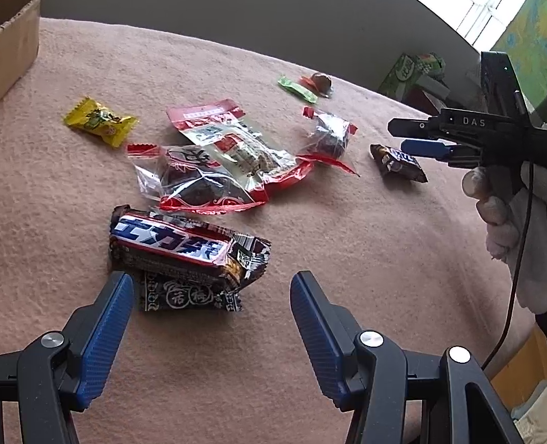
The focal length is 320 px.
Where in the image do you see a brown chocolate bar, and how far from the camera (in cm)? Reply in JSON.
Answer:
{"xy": [182, 252], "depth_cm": 13.5}

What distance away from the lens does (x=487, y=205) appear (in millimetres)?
269

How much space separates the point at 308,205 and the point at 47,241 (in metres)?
0.170

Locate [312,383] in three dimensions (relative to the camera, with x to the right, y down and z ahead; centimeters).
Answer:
(2.4, 8.6, 15.6)

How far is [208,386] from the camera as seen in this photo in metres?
0.131

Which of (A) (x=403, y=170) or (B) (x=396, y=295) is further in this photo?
(A) (x=403, y=170)

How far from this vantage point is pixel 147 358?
125 millimetres

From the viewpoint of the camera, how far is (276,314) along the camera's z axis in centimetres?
16.9

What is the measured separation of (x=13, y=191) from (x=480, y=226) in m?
0.487

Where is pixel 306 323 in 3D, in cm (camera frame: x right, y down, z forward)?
(1.1, 3.2, 9.7)

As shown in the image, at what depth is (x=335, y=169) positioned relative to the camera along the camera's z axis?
0.904 ft

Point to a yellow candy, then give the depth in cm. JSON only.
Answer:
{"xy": [99, 117], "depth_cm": 17.6}

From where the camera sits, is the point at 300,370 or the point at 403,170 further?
the point at 403,170

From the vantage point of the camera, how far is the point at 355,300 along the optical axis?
20.0 centimetres

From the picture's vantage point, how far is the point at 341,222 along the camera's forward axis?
23.7 cm

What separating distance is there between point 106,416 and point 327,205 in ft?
0.657

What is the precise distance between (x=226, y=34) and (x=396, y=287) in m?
0.724

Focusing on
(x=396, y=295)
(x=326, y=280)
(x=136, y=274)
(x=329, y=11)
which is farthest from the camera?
(x=329, y=11)

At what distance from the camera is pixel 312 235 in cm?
21.4

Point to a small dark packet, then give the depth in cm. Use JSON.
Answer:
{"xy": [190, 298], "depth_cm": 14.4}
